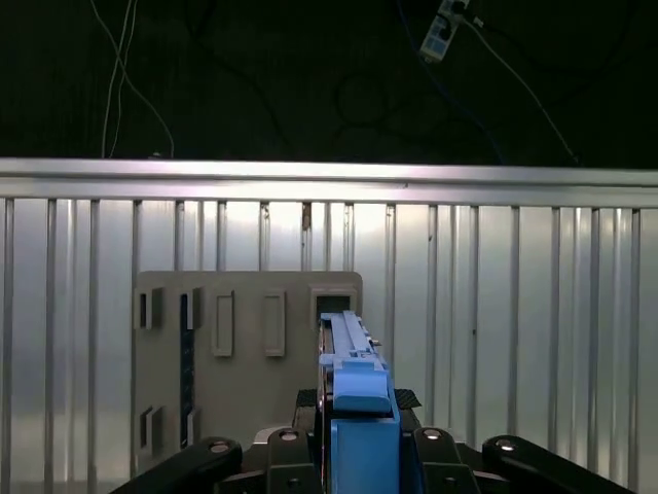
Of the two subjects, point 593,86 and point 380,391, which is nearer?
point 380,391

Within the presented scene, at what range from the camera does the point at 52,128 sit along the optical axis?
1.21 metres

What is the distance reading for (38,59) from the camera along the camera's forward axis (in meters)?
1.21

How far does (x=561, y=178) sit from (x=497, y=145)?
0.92 meters

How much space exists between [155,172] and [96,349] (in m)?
0.17

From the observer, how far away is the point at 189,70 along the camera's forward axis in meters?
1.21

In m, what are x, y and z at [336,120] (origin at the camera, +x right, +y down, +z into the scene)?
(0.031, -0.388, 1.214)

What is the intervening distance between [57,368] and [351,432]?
36.8 cm

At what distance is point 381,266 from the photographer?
1.261 ft

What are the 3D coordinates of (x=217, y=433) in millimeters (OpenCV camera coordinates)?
(-100, 167, 372)

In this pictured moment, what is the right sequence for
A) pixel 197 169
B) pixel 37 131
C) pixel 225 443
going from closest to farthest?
pixel 225 443
pixel 197 169
pixel 37 131

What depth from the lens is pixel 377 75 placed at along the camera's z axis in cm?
121.5

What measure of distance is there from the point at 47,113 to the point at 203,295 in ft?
3.92

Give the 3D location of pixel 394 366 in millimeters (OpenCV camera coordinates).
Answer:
(64, 109, 384)

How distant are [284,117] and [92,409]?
100.0 centimetres

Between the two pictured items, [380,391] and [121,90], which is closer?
[380,391]

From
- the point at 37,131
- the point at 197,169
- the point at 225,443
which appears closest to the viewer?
the point at 225,443

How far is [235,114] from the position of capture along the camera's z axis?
47.70 inches

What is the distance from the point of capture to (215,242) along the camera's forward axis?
0.38m

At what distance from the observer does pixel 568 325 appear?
386 millimetres

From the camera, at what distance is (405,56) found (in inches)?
47.82

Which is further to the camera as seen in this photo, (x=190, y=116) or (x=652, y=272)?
(x=190, y=116)

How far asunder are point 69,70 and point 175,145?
1.295ft
